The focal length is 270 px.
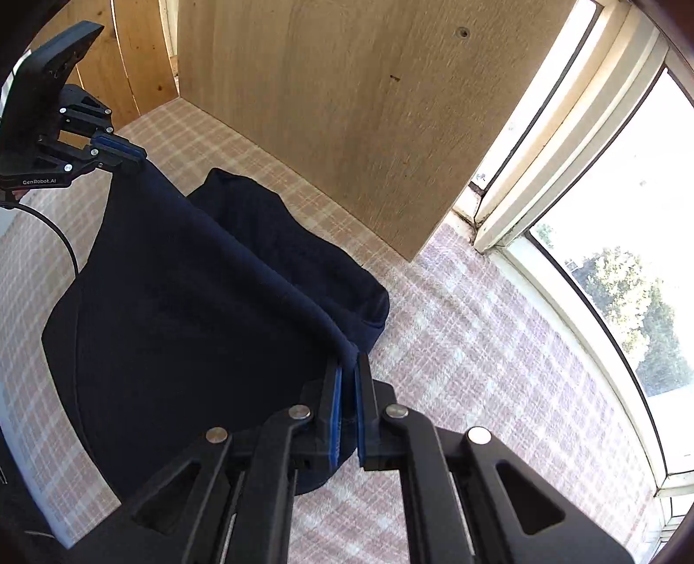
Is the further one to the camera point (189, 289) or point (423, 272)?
point (423, 272)

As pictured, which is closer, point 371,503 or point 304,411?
point 304,411

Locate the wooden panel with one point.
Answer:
(347,107)

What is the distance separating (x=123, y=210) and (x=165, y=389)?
156 mm

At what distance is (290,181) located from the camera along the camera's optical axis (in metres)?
0.305

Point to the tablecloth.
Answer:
(479, 347)

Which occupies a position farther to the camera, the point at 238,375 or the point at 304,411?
the point at 238,375

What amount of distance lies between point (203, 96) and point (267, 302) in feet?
1.178

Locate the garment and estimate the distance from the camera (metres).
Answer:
[194,312], 0.163 metres

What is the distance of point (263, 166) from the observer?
0.310m

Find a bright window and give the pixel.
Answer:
(632, 260)

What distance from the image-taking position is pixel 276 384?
15.7 cm

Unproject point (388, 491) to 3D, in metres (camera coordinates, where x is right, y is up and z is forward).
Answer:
(0.040, -0.198, 0.196)

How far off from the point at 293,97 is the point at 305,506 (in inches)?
14.87

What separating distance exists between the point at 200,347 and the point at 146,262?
85mm

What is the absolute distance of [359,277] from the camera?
0.771ft

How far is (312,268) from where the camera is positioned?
237mm

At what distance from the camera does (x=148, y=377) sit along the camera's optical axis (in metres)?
0.148

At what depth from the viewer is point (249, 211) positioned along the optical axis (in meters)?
0.244

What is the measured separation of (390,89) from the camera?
15.0cm

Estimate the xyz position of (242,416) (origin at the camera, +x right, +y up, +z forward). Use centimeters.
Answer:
(-7.0, -8.9, 15.3)
